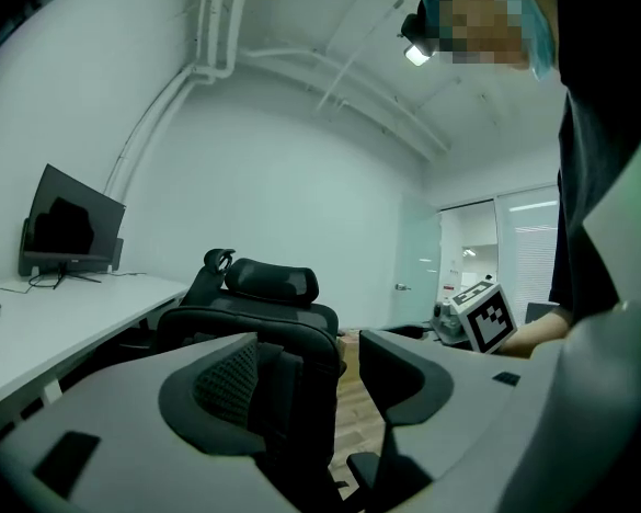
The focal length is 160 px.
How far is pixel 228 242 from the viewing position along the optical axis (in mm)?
1391

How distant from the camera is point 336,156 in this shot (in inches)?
79.11

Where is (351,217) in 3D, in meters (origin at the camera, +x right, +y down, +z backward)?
(0.390, -0.491, -2.044)

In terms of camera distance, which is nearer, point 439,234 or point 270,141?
point 270,141

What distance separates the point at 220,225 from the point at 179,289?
0.679 m

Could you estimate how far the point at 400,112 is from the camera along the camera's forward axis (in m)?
2.054

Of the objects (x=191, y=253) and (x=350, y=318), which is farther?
(x=350, y=318)

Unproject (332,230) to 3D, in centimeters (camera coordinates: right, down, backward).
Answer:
(14.2, -30.2, -191.6)

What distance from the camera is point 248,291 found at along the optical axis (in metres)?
0.587

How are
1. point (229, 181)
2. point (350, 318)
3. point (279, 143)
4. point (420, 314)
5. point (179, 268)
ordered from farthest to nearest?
point (420, 314) > point (350, 318) > point (279, 143) > point (229, 181) > point (179, 268)

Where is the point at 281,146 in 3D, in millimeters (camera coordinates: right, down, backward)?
(-438, -1262, -1645)

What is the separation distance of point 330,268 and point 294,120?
6.339ft

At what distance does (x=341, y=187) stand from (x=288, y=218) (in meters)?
0.833

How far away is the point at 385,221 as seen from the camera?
7.580 ft

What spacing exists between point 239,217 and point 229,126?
1048 mm

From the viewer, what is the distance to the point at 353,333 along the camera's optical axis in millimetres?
1765

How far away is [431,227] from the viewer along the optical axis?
2.579 m

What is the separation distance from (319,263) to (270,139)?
1.523m

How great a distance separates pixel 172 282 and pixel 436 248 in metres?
3.577

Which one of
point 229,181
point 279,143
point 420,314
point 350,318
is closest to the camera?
point 229,181

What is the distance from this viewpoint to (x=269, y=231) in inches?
62.02

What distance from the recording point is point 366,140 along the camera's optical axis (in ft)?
7.549
